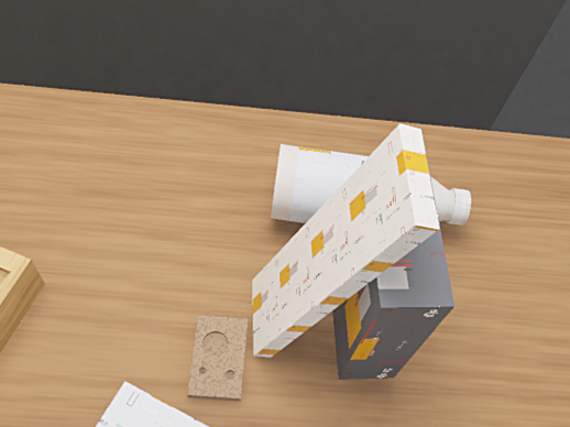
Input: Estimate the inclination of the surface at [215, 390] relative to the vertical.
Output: 89°
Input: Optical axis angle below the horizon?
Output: 60°
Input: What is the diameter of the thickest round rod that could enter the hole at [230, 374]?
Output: 7 mm
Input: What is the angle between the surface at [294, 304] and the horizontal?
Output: 71°
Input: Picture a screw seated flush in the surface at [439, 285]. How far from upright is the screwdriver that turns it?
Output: 0°
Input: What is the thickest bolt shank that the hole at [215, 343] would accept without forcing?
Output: 20 mm
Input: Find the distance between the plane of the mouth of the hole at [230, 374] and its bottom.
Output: 4 mm
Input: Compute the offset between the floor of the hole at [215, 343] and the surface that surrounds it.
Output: 4 mm
